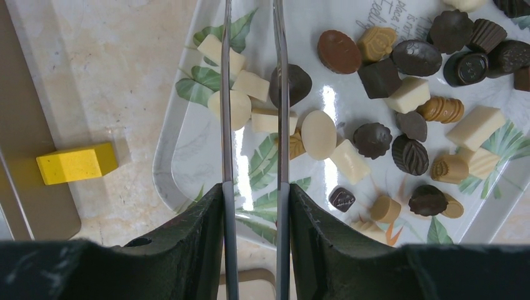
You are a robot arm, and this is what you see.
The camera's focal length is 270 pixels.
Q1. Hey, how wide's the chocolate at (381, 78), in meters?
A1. 0.026 meters

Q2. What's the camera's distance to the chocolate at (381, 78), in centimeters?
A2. 19.6 centimeters

